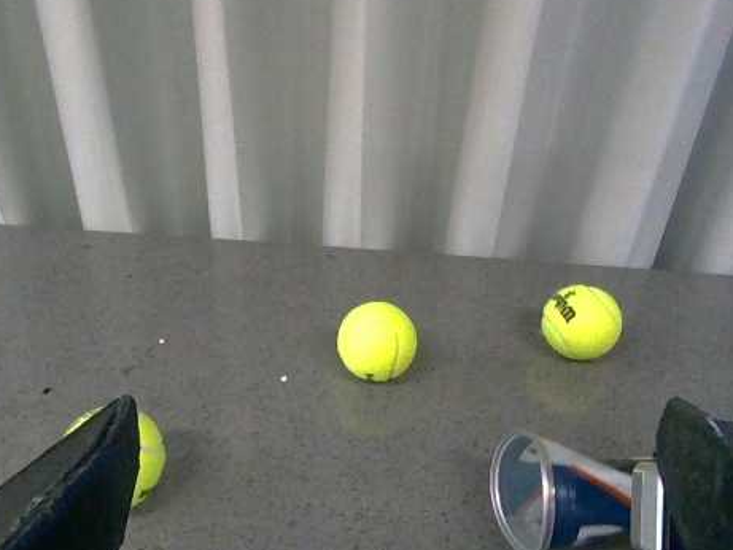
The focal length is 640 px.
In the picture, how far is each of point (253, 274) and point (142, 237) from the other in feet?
0.53

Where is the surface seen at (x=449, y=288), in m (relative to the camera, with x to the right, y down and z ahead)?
(0.090, 0.015, 0.701)

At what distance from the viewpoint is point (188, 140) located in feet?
2.35

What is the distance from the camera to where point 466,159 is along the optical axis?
719 mm

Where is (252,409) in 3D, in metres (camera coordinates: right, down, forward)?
(-0.093, 0.109, 0.507)

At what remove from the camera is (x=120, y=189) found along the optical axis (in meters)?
0.73

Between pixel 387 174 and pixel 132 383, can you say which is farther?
pixel 387 174

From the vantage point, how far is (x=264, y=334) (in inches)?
23.57

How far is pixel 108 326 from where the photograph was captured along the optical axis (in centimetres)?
58.9

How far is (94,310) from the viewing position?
612mm

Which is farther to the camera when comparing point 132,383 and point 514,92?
point 514,92

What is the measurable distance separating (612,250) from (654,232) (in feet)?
0.17

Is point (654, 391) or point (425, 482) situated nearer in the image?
point (425, 482)

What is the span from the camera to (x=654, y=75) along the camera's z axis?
2.204 feet

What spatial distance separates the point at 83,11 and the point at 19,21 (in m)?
0.08

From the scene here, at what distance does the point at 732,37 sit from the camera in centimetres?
66.3

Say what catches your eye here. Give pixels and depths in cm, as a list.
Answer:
- tennis can (568,491): 35.5 cm
- grey table (302,536): 40.7 cm
- white corrugated wall (336,61): 65.6 cm
